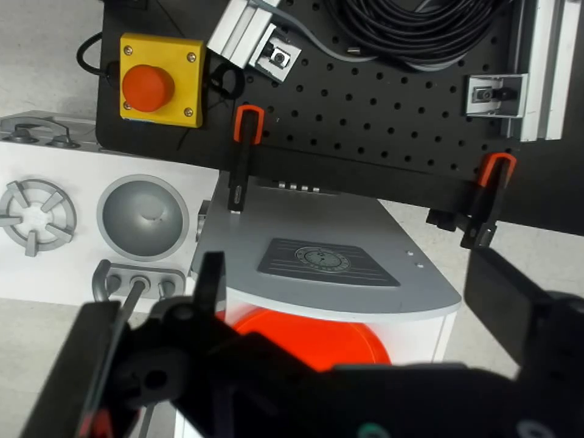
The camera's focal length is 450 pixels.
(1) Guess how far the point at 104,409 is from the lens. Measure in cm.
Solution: 8.0 cm
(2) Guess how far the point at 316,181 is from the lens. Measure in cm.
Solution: 48.7 cm
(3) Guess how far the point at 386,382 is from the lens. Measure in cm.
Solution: 9.3 cm
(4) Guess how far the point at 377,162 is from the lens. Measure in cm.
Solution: 47.5 cm
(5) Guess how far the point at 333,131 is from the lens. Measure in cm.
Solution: 46.1 cm
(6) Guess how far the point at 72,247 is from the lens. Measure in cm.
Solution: 77.9 cm
